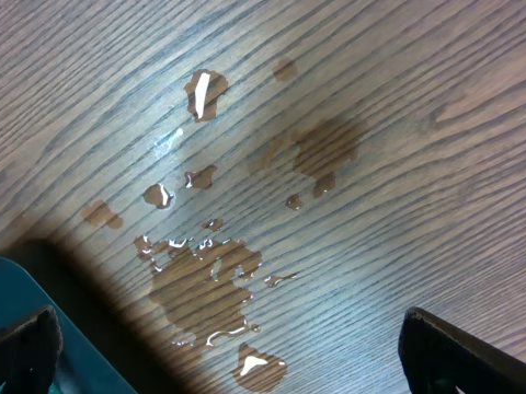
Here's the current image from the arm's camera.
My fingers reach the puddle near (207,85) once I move 1 cm left, 4 cm up and 15 cm forward.
